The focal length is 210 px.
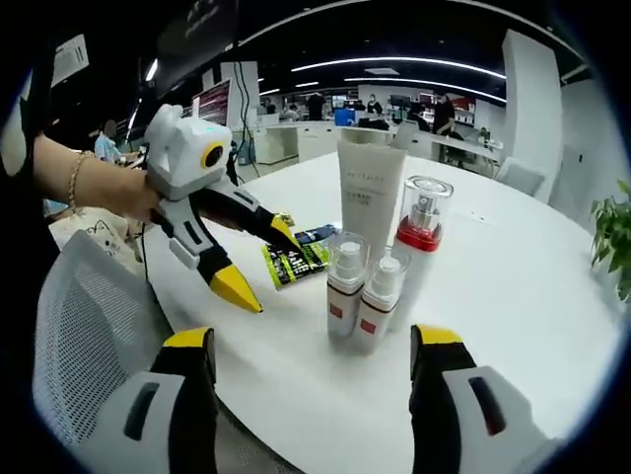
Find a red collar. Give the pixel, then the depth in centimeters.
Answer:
[422,237], 14.9 centimeters

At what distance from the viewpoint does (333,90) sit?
473.8 centimetres

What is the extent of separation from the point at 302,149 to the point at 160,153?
3.10 metres

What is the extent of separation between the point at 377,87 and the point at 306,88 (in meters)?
1.96

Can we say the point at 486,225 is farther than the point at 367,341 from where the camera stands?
Yes

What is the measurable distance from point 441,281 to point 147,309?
1.538 feet

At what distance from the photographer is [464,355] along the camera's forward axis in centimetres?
6.2

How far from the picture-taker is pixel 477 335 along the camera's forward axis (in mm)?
182

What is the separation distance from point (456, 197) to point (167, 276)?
2.521ft

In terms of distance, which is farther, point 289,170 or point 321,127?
point 321,127

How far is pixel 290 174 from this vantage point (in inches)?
28.99

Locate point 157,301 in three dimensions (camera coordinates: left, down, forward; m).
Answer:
(0.261, 0.107, 0.268)

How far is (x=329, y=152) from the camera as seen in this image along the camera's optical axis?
2699mm

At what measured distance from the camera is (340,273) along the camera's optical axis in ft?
0.54

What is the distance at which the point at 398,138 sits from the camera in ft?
6.36

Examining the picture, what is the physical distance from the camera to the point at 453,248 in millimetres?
330

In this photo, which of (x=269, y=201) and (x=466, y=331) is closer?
(x=466, y=331)

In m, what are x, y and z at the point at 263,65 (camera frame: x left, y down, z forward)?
(1.230, -4.339, 3.821)
